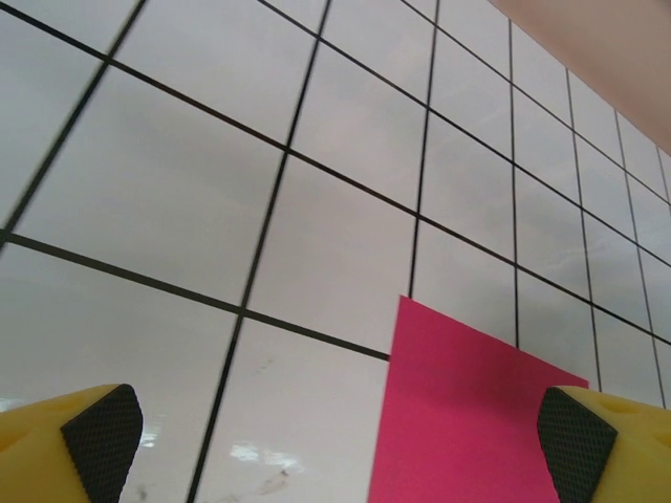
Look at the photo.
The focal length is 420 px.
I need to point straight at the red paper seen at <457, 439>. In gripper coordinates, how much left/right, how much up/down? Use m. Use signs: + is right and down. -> [0.07, 0.13]
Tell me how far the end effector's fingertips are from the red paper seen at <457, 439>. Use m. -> 0.18
